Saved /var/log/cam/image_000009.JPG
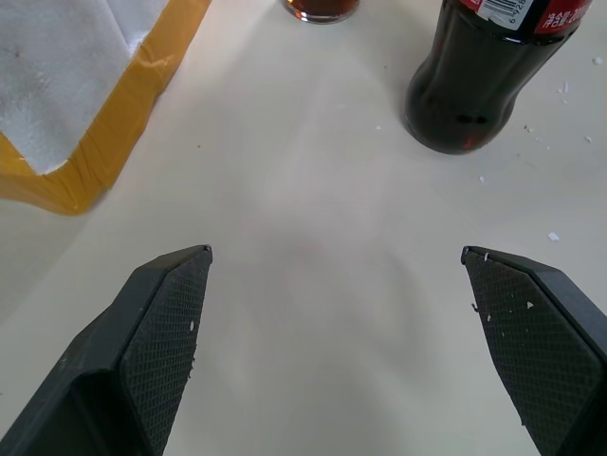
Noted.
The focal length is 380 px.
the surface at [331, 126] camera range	202 mm
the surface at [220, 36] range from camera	231 mm
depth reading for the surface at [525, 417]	72 mm
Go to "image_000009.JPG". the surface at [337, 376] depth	147 mm
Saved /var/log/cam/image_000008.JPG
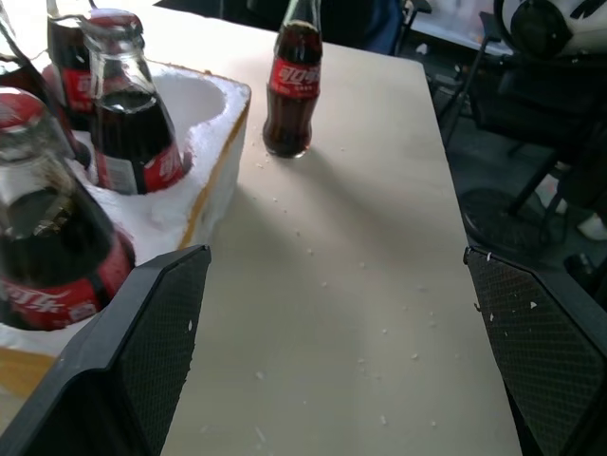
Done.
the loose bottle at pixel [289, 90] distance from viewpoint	368 mm
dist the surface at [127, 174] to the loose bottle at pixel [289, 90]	205 mm
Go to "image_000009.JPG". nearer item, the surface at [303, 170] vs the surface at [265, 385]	The surface at [265, 385]
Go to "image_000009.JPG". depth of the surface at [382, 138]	200 mm
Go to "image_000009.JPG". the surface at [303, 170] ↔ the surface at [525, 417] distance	141 mm
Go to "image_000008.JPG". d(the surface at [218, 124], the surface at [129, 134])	73 mm
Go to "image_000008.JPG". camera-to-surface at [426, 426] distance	246 mm
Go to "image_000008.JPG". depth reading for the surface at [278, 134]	401 mm
